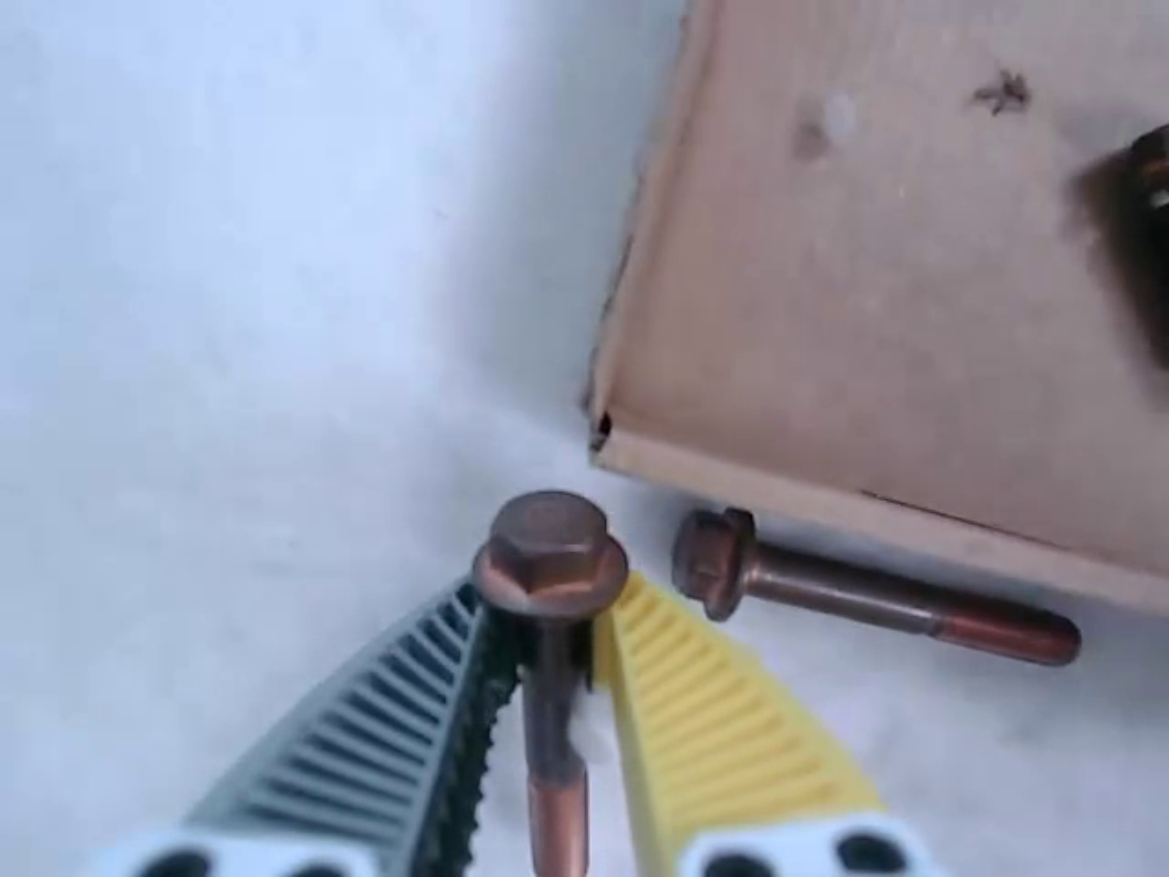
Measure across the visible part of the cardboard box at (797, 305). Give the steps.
True size ≈ 9.6 cm
Edges: (610, 305), (1131, 305)
Apparent size = 1131 - 610 = 521 px
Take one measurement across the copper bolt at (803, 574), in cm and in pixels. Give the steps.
True size ≈ 6.8 cm
Edges: (673, 557), (1033, 606)
Apparent size = √((1033 - 673)² + (606 - 557)²) = 363 px
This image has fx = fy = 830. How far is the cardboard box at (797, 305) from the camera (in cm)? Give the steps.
Depth = focal length × true size / apparent size = 830 × 9.6 / 521 = 15.3 cm
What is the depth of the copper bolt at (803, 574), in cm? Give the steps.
Depth = focal length × true size / apparent size = 830 × 6.8 / 363 = 15.5 cm
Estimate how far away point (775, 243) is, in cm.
14.7
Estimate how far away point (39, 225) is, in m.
0.140
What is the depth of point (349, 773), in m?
0.084
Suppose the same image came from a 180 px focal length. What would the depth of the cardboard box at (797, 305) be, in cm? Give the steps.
Depth = focal length × true size / apparent size = 180 × 9.6 / 521 = 3.3 cm
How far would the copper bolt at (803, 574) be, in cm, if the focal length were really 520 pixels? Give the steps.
Depth = focal length × true size / apparent size = 520 × 6.8 / 363 = 9.7 cm
